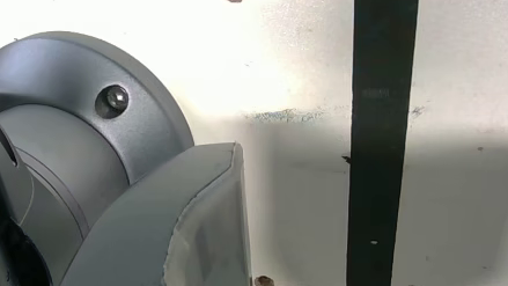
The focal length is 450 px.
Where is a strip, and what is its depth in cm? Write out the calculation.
Pixel: (381, 118)
Opposite edges: (352, 115), (406, 120)
Span in pixels = sqrt((406 - 352)^2 + (120 - 115)^2) = 54 px
Actual span: about 1.9 cm
Depth = focal length * actual span / span in pixels = 450 * 1.9 / 54 = 15.8 cm
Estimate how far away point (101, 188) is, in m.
0.163
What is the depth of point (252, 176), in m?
0.192
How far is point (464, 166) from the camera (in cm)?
16.7
